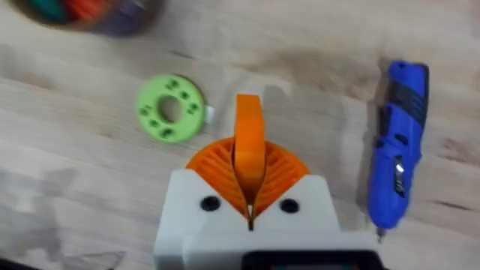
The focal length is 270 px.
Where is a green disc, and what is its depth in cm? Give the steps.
Location: (167, 85)
Endpoints: (137, 102), (204, 114)
Apparent size = sqrt((204 - 137)^2 + (114 - 102)^2) = 68 px
Actual size ≈ 8.9 cm
Depth = focal length * actual size / apparent size = 270 * 8.9 / 68 = 35.3 cm
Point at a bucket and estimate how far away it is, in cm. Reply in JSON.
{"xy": [124, 19], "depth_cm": 30.3}
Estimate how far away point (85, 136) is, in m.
0.395
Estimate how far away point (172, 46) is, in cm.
36.2
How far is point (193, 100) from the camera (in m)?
0.353
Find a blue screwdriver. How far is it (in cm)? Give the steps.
Location: (397, 156)
Endpoints: (386, 230), (410, 63)
Apparent size = sqrt((410 - 386)^2 + (230 - 63)^2) = 169 px
Actual size ≈ 20.7 cm
Depth = focal length * actual size / apparent size = 270 * 20.7 / 169 = 33.1 cm
